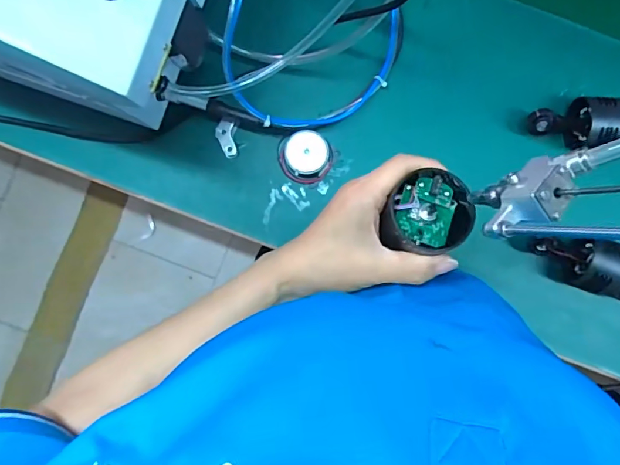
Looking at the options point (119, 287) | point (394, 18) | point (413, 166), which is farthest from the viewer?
point (119, 287)

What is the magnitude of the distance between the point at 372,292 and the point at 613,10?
0.659 metres

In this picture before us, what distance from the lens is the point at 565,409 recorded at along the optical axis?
0.189 m

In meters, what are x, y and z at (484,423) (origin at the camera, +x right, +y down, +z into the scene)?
(0.065, 0.071, 0.170)

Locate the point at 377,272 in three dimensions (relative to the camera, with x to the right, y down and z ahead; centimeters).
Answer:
(4.4, 2.6, 29.4)

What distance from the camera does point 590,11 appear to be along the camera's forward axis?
66.0 cm

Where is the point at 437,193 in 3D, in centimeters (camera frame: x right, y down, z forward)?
(8.5, -2.6, 29.7)

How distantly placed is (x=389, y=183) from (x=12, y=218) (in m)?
1.281

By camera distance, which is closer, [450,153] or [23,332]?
[450,153]

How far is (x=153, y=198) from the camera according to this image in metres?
0.492

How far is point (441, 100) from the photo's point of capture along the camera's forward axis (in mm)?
498

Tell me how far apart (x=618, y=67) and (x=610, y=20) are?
25.5 centimetres

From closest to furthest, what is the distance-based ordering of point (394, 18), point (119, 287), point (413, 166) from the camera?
point (413, 166) < point (394, 18) < point (119, 287)

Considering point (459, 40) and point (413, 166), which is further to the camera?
point (459, 40)

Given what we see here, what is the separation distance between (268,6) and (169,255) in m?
0.886

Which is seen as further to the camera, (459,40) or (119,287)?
(119,287)

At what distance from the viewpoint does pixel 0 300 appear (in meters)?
1.270

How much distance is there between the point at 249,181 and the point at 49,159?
212mm

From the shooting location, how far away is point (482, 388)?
0.185m

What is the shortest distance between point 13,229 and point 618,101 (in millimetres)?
1386

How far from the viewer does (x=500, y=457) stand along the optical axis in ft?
0.526

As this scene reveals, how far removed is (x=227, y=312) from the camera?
31.0cm

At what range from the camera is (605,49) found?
0.480m
